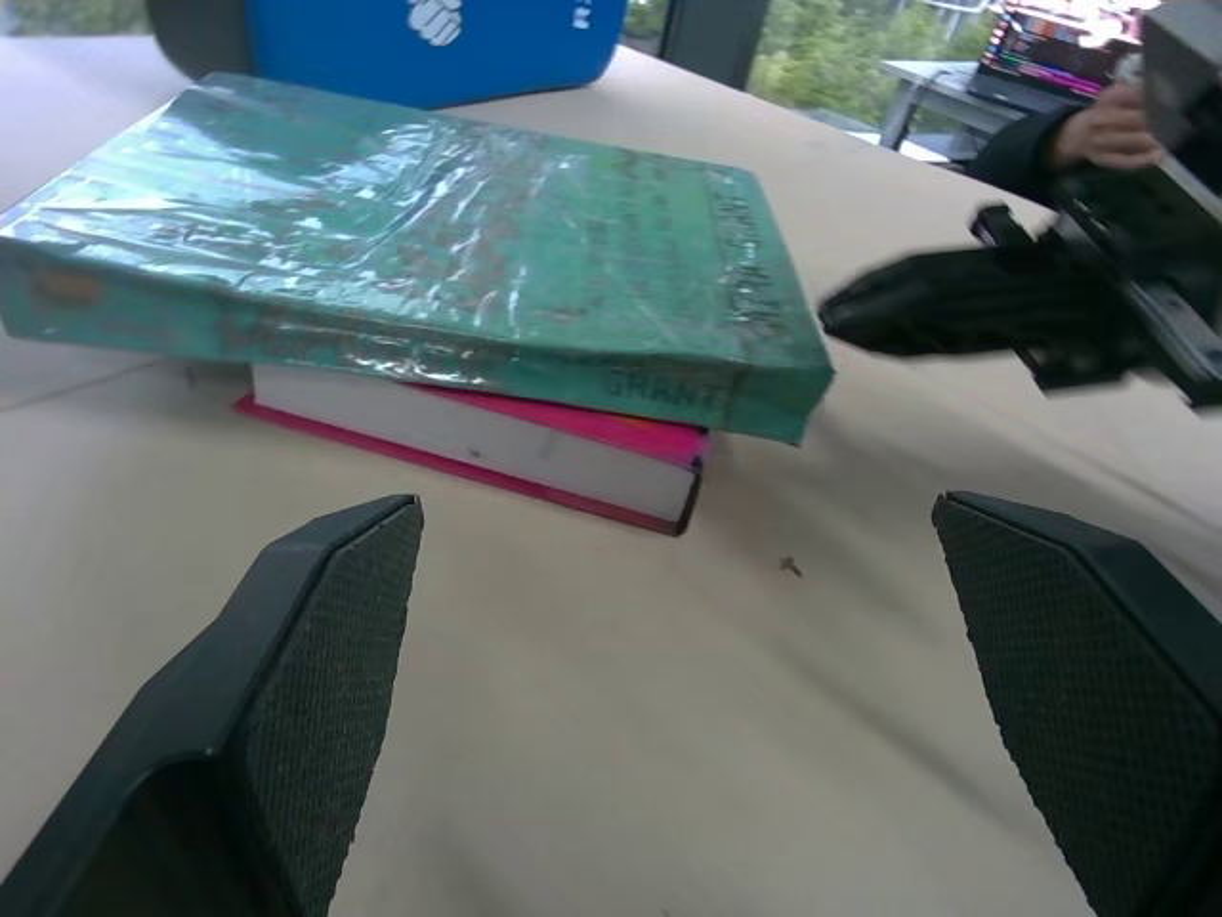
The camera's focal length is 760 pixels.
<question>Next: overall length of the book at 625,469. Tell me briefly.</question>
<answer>Roughly 5.4 in.</answer>
